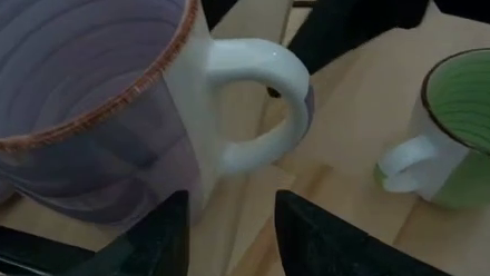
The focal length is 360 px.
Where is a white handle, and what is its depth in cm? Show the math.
Position in the image: (415, 149)
Endpoints: (383, 183), (436, 148)
Size in the image = sqrt((436 - 383)^2 + (183 - 148)^2) = 64 px
True size ≈ 4.0 cm
Depth = focal length * true size / size in the image = 360 * 4.0 / 64 = 22.5 cm
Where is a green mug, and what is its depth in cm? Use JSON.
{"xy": [480, 151], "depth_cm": 20.1}
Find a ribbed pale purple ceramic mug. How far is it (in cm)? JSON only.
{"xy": [79, 66], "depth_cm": 14.1}
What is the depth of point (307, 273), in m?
0.081
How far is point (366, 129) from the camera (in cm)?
34.0
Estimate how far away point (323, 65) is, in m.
0.145
